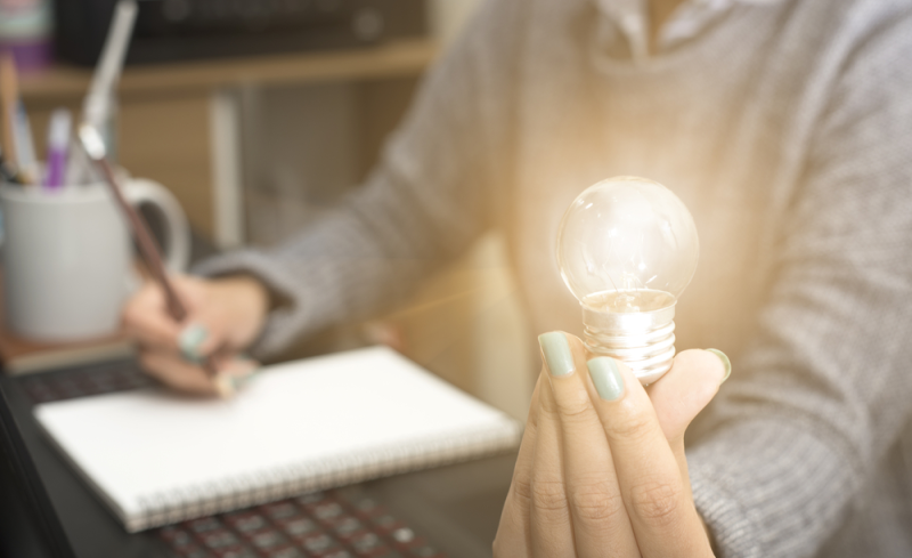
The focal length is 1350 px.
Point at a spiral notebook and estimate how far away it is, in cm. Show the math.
Pixel: (271, 436)
Opposite edges: (66, 457), (511, 419)
Size in the image = √((511 - 66)² + (457 - 419)²) = 447 px
Real size ≈ 20.2 cm
Distance from the camera = focal length × real size / size in the image = 1350 × 20.2 / 447 = 61.0 cm
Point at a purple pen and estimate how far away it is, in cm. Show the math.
Pixel: (58, 147)
Opposite edges: (53, 188), (62, 108)
Size in the image = √((62 - 53)² + (188 - 108)²) = 81 px
Real size ≈ 4.5 cm
Distance from the camera = focal length × real size / size in the image = 1350 × 4.5 / 81 = 75.0 cm
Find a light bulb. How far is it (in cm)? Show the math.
Pixel: (628, 268)
Opposite edges: (619, 177), (642, 382)
Size in the image = √((642 - 619)² + (382 - 177)²) = 206 px
Real size ≈ 6.3 cm
Distance from the camera = focal length × real size / size in the image = 1350 × 6.3 / 206 = 41.3 cm
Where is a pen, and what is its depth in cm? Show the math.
Pixel: (138, 228)
Opposite edges: (83, 123), (213, 374)
Size in the image = √((213 - 83)² + (374 - 123)²) = 283 px
Real size ≈ 14.1 cm
Distance from the camera = focal length × real size / size in the image = 1350 × 14.1 / 283 = 67.3 cm
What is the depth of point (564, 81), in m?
0.853
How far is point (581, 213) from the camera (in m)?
0.416
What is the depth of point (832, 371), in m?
0.603
